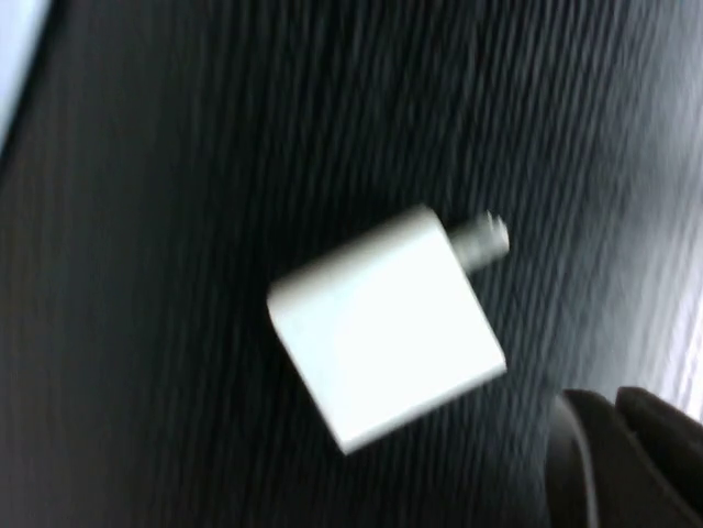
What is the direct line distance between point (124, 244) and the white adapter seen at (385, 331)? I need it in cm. 8.4 cm
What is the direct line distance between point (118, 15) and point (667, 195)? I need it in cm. 16.8 cm
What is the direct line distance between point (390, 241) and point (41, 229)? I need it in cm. 10.5 cm
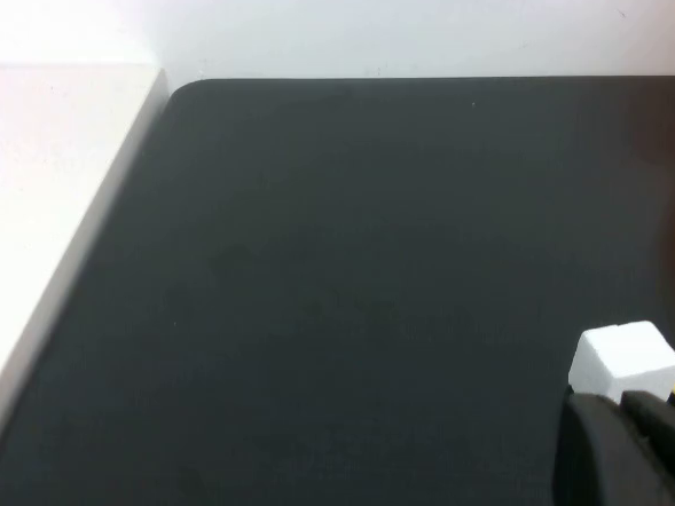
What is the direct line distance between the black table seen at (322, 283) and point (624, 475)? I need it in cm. 30.0 cm
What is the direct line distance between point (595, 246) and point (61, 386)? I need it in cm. 29.4 cm
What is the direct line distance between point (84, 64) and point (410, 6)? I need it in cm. 27.9 cm
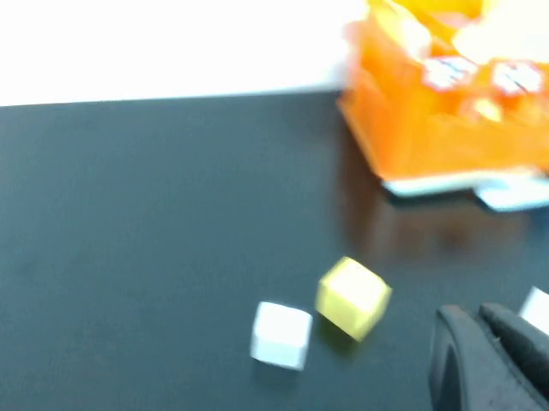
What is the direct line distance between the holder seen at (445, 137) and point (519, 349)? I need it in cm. 41.4 cm
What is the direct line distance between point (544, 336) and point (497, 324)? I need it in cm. 0.8 cm
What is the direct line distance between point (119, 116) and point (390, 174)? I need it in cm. 29.5 cm
